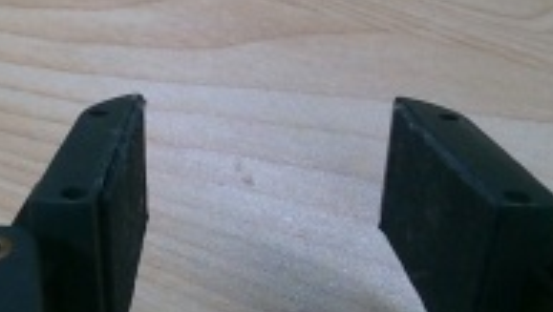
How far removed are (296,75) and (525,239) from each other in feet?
0.305

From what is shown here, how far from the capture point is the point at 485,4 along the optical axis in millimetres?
167

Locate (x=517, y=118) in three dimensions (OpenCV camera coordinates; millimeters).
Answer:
(55, -9, 149)

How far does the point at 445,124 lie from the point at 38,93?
0.115m

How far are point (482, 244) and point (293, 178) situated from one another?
0.236ft

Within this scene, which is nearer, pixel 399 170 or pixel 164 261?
pixel 399 170

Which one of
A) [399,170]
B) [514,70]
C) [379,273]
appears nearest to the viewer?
[399,170]

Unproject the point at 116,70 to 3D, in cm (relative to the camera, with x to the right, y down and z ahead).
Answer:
(-4.4, -2.4, 16.7)

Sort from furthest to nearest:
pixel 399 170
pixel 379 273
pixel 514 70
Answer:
pixel 514 70, pixel 379 273, pixel 399 170

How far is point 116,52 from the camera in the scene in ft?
0.559

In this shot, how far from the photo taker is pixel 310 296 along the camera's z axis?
132 mm

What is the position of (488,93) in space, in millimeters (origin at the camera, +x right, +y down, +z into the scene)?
(50, -15, 153)

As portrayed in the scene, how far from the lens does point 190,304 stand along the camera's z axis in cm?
13.3

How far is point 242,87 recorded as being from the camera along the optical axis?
16.0cm

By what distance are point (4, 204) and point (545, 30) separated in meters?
0.141

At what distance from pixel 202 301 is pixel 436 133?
0.066 metres

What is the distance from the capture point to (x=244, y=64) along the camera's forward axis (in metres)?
0.164

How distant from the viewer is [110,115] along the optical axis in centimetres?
9.5

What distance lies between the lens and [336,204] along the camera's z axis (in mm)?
142

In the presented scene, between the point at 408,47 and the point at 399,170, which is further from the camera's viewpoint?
the point at 408,47

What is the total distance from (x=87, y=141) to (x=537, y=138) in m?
0.104

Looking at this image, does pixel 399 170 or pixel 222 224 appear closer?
pixel 399 170

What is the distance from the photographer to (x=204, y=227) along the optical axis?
0.142 meters
